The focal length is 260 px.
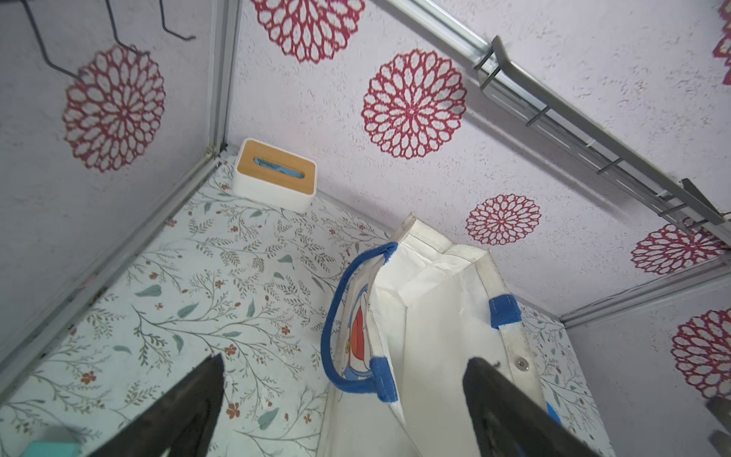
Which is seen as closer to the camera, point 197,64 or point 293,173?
point 197,64

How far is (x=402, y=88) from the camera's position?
0.50 metres

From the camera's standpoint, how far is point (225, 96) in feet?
1.87

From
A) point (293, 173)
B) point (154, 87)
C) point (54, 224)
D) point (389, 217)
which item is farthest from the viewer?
point (389, 217)

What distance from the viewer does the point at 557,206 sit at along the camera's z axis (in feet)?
2.01

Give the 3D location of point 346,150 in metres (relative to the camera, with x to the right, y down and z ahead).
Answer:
(-0.006, -0.172, 0.618)

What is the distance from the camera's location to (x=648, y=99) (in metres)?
0.44

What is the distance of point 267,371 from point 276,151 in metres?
0.44

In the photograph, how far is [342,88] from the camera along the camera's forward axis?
523 millimetres

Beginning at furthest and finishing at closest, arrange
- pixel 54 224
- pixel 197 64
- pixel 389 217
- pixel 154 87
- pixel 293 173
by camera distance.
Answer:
pixel 389 217, pixel 293 173, pixel 197 64, pixel 154 87, pixel 54 224

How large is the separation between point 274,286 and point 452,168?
0.46 meters

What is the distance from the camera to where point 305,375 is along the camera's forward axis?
1.363 ft

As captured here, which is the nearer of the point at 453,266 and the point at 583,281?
the point at 453,266

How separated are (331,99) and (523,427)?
0.57 metres

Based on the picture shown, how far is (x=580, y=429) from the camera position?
1.978 ft

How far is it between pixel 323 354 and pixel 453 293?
0.771 feet

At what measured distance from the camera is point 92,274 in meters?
0.41

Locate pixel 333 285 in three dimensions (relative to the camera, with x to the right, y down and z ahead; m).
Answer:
(-0.032, 0.113, 0.529)

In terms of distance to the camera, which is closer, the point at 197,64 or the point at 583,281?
the point at 197,64

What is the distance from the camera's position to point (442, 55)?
0.45m

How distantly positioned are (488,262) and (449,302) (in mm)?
94

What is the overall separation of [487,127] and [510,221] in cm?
26.7

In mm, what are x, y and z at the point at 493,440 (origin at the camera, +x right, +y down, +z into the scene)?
(45, 62, 79)
